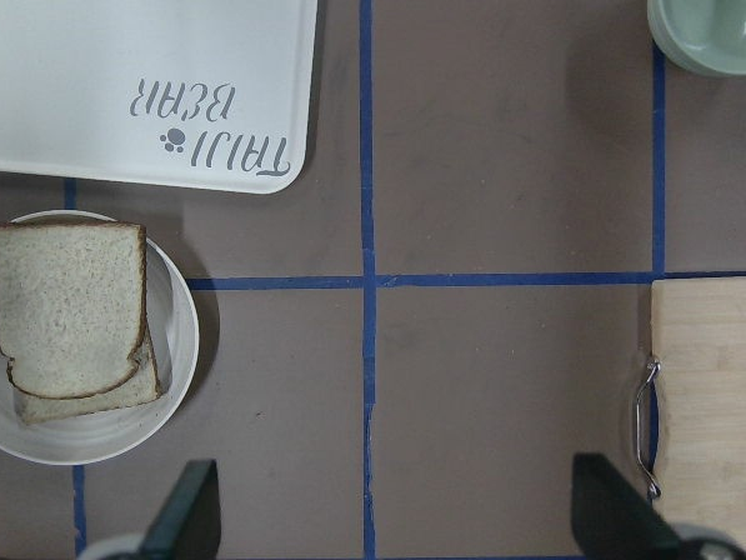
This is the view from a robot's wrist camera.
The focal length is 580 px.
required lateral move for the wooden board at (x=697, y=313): Right
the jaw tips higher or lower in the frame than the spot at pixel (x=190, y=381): Lower
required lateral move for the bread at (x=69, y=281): Left
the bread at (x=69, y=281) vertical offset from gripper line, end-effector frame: Up by 12 millimeters
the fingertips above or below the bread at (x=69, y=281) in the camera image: Below
